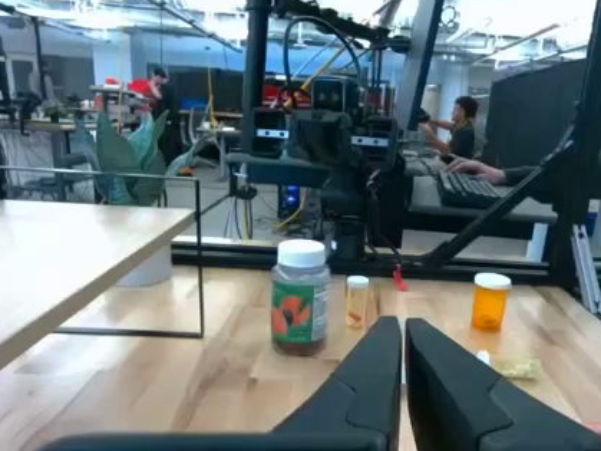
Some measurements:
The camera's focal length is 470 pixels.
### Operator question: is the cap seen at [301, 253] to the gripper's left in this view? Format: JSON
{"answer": true}

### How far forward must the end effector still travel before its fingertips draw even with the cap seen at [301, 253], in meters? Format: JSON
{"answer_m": 0.389}

